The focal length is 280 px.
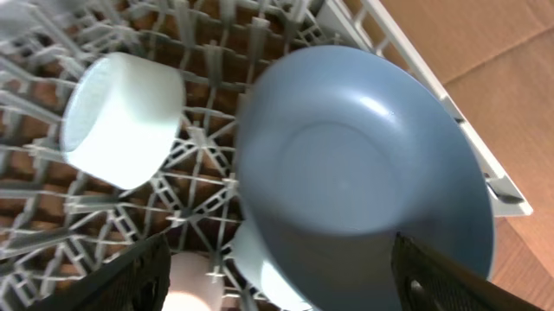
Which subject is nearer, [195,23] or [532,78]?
[532,78]

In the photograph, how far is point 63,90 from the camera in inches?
11.32

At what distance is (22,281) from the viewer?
26.0 centimetres

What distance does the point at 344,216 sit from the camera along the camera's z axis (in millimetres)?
229

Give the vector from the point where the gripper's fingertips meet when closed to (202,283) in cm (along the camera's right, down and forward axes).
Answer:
(-5.6, 6.7, 12.4)

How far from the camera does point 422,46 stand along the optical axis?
31.3 centimetres

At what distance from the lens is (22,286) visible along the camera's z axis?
0.850ft

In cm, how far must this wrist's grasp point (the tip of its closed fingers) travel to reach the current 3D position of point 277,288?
12.5

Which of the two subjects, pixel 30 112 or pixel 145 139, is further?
pixel 30 112

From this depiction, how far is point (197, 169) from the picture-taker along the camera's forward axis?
0.973ft

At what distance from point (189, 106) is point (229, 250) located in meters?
0.165

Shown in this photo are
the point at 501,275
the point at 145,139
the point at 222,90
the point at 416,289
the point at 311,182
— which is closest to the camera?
the point at 416,289

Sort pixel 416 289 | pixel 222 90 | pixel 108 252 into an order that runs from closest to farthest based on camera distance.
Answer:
1. pixel 416 289
2. pixel 108 252
3. pixel 222 90

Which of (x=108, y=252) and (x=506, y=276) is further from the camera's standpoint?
(x=506, y=276)

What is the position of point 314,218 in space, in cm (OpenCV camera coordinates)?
(3.2, 5.1, 22.4)

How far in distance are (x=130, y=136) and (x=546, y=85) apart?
34.8 centimetres

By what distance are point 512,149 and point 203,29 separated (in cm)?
37.3

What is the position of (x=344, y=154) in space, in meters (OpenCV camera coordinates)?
(0.060, 0.000, 0.239)

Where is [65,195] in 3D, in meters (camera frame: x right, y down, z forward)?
(-0.203, 0.040, 0.270)

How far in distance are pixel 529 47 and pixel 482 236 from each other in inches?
6.63

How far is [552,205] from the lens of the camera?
1.004 feet

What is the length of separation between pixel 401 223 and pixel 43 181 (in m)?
0.343

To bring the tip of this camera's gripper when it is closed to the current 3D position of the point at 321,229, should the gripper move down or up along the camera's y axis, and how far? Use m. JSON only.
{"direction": "down", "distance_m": 0.025}

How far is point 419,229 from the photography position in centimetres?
23.3

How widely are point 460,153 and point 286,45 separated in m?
0.222

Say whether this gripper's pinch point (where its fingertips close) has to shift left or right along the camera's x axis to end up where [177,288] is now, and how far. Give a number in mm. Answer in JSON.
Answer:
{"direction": "left", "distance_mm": 69}

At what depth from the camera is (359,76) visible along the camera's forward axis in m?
0.236
